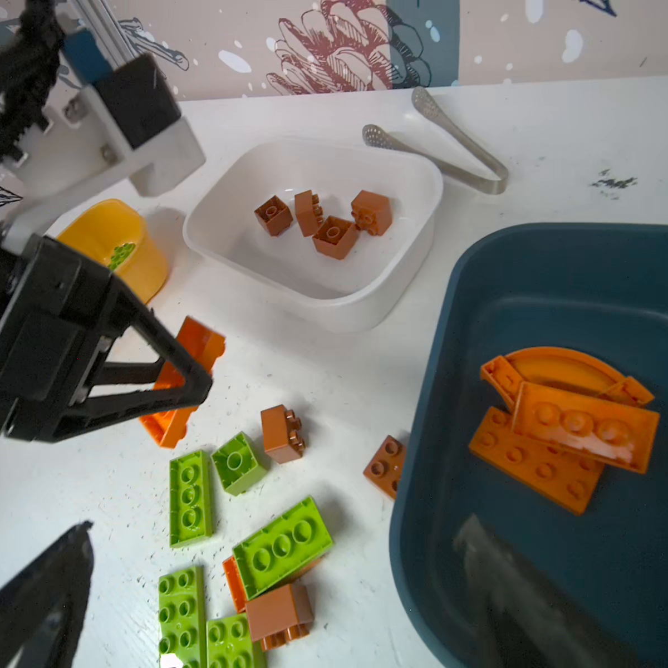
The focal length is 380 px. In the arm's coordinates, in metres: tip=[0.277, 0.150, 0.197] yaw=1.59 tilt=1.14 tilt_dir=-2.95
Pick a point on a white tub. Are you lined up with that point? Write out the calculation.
White tub: at (372, 307)
Spot straight below the gripper: (384, 591)
Offset right in the picture ≈ 0.028 m, ignoring height (the point only appears left of the landing spot because of the viewpoint)
Offset up in the picture ≈ 0.170 m
Picture right, in the arm's axes = (cos(yaw), sin(yaw)) = (cos(1.59), sin(1.59)) = (-0.019, 1.000)
Picture up, in the arm's axes = (-sin(yaw), cos(yaw)) = (-1.000, -0.019)
Move = offset right · picture right + offset up · picture up = 0.028 · (-0.019, 1.000) + 0.170 · (-1.000, -0.019) = (-0.171, 0.025) m
New position = tip + move = (0.277, 0.150) + (-0.171, 0.025) = (0.106, 0.175) m
Distance to move = √((-0.171)² + 0.025²) = 0.173 m
Lined up (within 0.02 m)? 0.173 ≥ 0.02, so no
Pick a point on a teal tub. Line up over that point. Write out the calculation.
Teal tub: at (614, 290)
Spot straight below the gripper: (384, 591)
Offset right in the picture ≈ 0.186 m
Offset up in the picture ≈ 0.152 m
Picture right, in the arm's axes = (cos(yaw), sin(yaw)) = (cos(1.59), sin(1.59)) = (-0.019, 1.000)
Picture up, in the arm's axes = (-sin(yaw), cos(yaw)) = (-1.000, -0.019)
Move = offset right · picture right + offset up · picture up = 0.186 · (-0.019, 1.000) + 0.152 · (-1.000, -0.019) = (-0.156, 0.183) m
New position = tip + move = (0.277, 0.150) + (-0.156, 0.183) = (0.121, 0.333) m
Distance to move = √((-0.156)² + 0.183²) = 0.240 m
Already lined up (within 0.02 m)? 0.240 ≥ 0.02, so no
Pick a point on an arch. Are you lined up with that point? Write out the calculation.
Arch: at (566, 367)
Spot straight below the gripper: (384, 591)
Offset right in the picture ≈ 0.140 m
Offset up in the picture ≈ 0.108 m
Picture right, in the arm's axes = (cos(yaw), sin(yaw)) = (cos(1.59), sin(1.59)) = (-0.019, 1.000)
Picture up, in the arm's axes = (-sin(yaw), cos(yaw)) = (-1.000, -0.019)
Move = offset right · picture right + offset up · picture up = 0.140 · (-0.019, 1.000) + 0.108 · (-1.000, -0.019) = (-0.111, 0.138) m
New position = tip + move = (0.277, 0.150) + (-0.111, 0.138) = (0.166, 0.288) m
Distance to move = √((-0.111)² + 0.138²) = 0.177 m
Lined up (within 0.02 m)? 0.177 ≥ 0.02, so no
